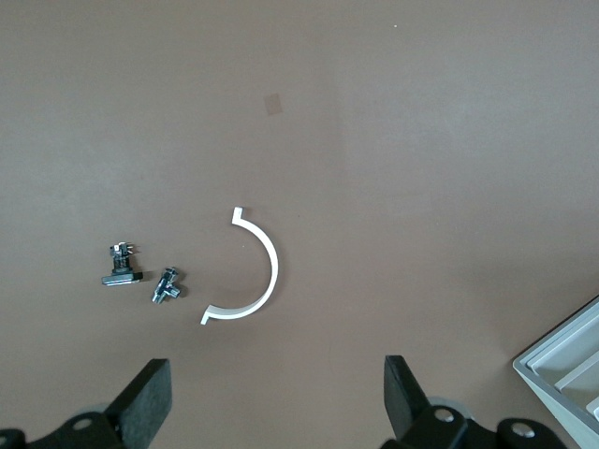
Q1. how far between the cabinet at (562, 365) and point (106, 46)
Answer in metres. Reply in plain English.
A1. Just about 0.854 meters.

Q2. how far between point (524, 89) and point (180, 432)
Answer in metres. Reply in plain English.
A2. Just about 0.782 meters.

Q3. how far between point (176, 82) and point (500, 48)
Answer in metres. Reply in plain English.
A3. Just about 0.489 meters.

